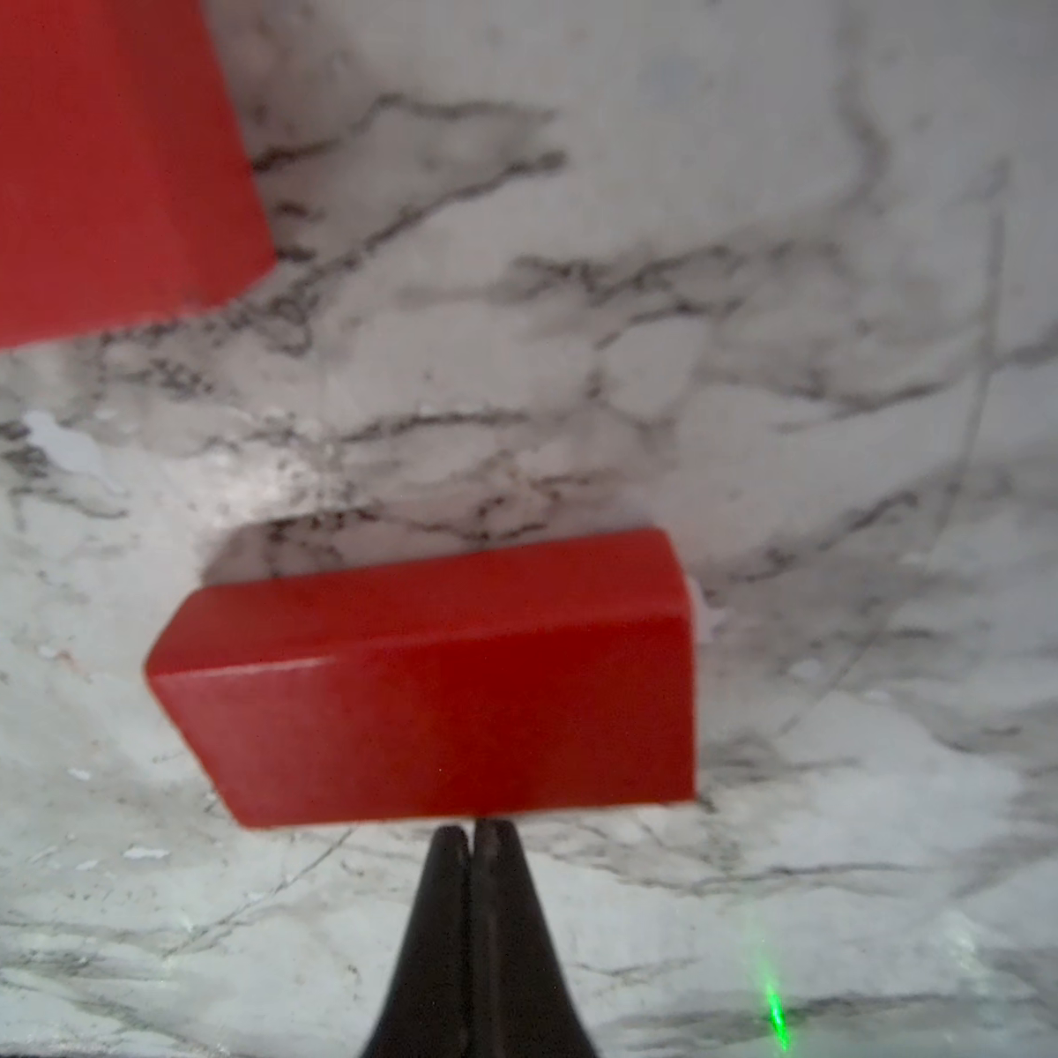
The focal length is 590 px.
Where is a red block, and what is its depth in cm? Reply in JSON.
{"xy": [410, 666], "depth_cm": 6.4}
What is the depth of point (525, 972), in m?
0.066
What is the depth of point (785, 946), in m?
0.116
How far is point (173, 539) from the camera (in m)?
0.075
